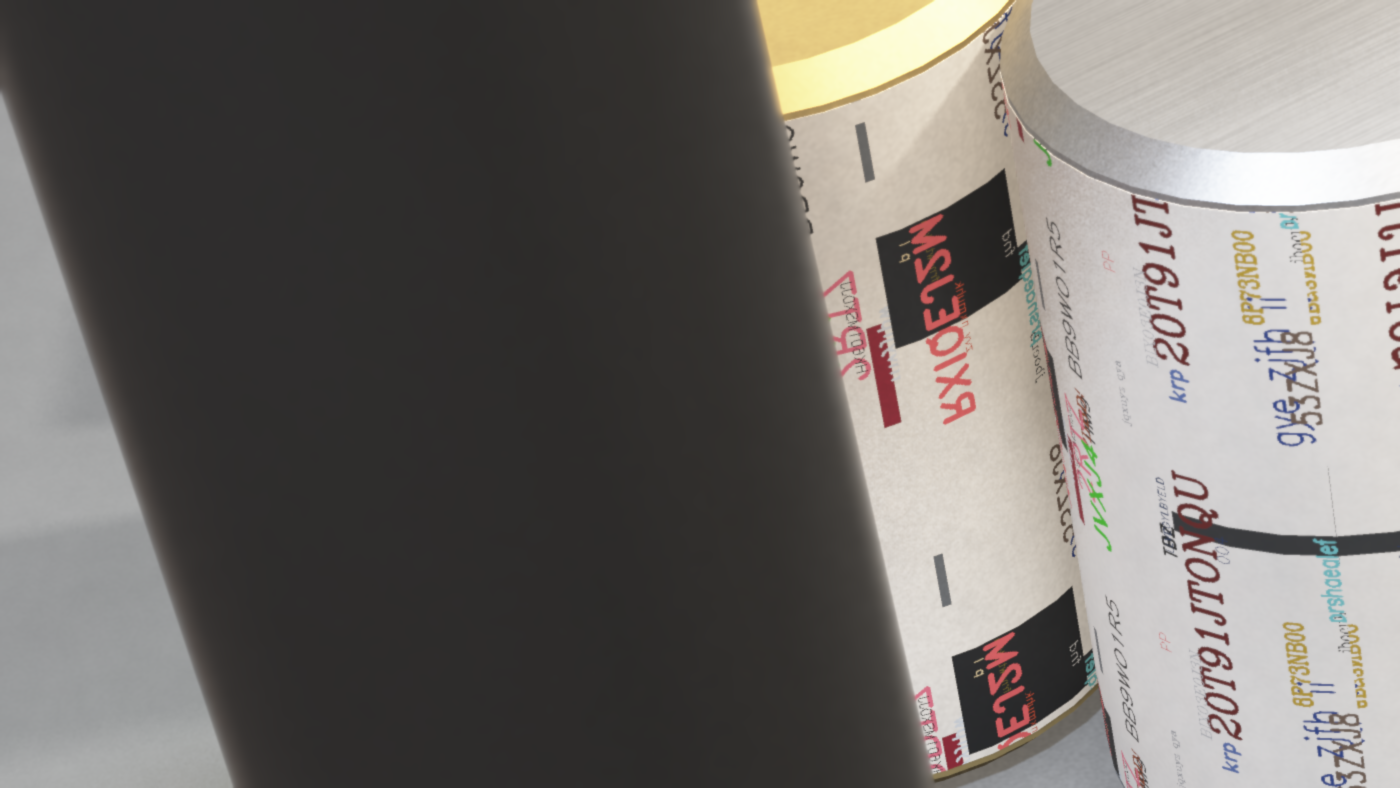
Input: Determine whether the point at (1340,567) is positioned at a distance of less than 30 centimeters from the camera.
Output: No
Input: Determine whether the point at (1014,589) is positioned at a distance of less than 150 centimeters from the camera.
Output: Yes
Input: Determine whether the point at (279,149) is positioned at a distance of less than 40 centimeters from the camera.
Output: Yes
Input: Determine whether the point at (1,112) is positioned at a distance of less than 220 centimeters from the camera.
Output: Yes
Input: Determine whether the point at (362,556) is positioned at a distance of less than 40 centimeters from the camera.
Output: Yes
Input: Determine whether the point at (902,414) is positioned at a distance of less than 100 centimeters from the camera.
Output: Yes
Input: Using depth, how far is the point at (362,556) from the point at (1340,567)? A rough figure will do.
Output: 31 centimeters
